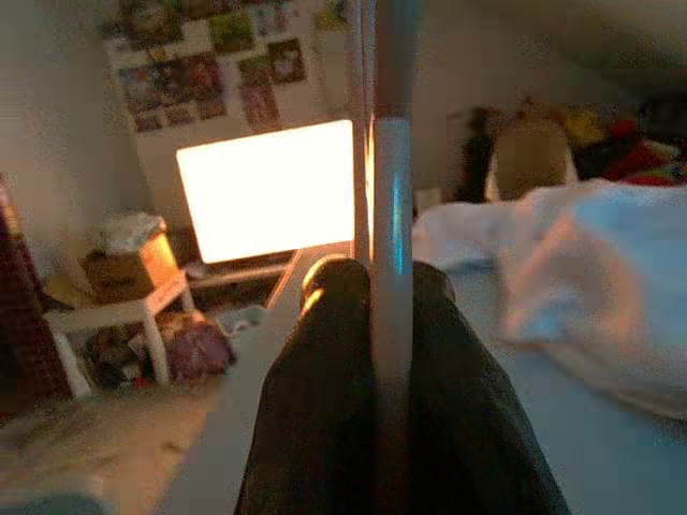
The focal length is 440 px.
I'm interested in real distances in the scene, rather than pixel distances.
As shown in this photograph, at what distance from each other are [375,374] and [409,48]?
0.050m

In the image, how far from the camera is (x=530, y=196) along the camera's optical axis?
1.441 ft

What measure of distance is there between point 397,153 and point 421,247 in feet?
1.437

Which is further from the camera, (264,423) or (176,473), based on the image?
(176,473)

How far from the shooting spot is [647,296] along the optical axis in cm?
18.9

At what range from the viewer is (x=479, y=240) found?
479mm

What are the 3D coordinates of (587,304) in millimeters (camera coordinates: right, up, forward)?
(125, -25, 226)

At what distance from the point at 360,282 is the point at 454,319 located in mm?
18

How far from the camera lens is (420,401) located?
0.061m

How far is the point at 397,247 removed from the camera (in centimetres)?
6.8

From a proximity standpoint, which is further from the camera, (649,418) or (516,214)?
(516,214)

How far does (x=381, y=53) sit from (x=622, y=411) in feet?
0.642

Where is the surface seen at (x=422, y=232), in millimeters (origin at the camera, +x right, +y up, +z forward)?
(89, 30, 524)

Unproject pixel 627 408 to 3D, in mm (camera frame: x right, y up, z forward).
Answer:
(124, -67, 191)

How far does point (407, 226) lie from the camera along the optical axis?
6.9 cm

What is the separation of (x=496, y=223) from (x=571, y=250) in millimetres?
230

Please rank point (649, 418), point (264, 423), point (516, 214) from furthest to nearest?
point (516, 214), point (649, 418), point (264, 423)

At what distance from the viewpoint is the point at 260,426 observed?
0.061 m

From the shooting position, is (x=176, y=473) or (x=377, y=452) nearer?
(x=377, y=452)

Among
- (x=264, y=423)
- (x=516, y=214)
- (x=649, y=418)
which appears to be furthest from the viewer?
(x=516, y=214)

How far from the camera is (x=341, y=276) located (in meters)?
0.080

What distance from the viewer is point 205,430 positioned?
228mm

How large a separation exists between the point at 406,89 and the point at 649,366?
0.194m
